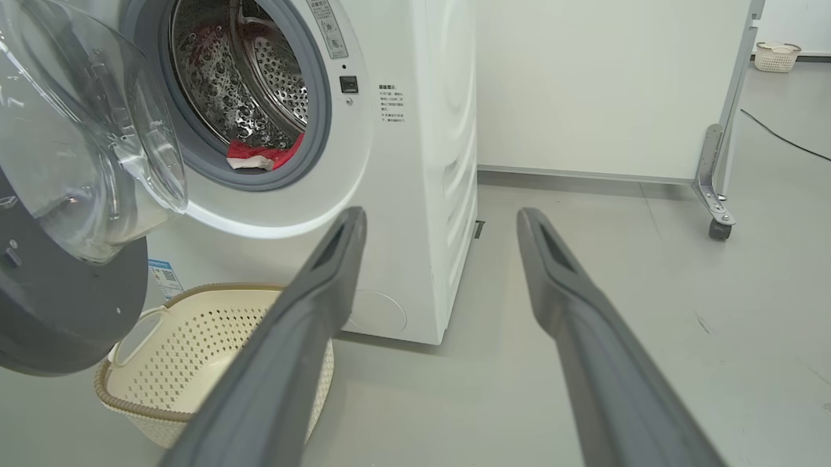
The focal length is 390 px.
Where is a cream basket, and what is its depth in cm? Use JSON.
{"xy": [152, 385], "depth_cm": 55.4}
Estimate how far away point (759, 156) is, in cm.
127.8
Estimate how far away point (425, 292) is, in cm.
59.7
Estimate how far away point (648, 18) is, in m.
0.84
